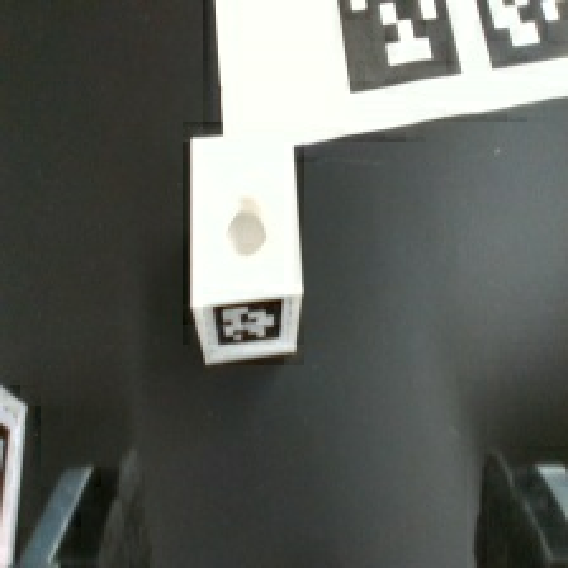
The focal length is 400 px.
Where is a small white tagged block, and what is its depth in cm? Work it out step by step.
Pixel: (247, 287)
Opposite edges: (191, 251), (297, 251)
Size in the image = 297 - 191 = 106 px
Actual size ≈ 2.9 cm
Depth = focal length × actual size / size in the image = 400 × 2.9 / 106 = 10.9 cm
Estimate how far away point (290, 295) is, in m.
0.109
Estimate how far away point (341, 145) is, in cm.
15.6
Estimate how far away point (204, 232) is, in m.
0.112
